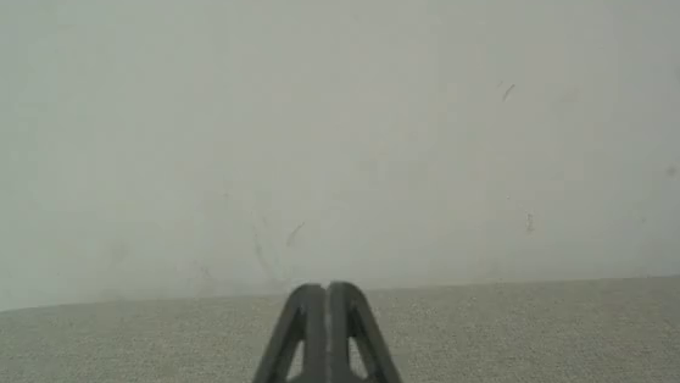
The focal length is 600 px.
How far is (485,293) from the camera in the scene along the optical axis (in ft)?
1.426

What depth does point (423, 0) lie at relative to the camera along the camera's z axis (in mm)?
498

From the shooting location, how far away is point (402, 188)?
56.8 centimetres

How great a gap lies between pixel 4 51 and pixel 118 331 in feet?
0.913

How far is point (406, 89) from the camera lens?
529mm

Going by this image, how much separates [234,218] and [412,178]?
177 mm

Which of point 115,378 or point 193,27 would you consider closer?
point 115,378

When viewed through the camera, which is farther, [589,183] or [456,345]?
[589,183]

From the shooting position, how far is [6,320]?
48.3cm

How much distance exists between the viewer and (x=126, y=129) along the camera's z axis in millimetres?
557

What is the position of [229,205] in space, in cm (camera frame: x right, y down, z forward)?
(-10.8, 1.5, 58.3)

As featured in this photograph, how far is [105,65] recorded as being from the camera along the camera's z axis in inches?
20.96

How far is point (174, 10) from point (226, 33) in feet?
0.151

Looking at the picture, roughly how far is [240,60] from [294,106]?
61mm

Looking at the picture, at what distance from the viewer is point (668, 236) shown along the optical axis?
573mm

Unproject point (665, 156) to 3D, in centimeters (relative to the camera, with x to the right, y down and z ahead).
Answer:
(29.6, -3.1, 54.2)

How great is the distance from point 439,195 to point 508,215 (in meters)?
0.070

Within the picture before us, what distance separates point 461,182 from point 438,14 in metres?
0.154

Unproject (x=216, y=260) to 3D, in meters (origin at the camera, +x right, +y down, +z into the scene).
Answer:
(-0.126, 0.071, 0.610)

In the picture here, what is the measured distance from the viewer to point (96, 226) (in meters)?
0.599
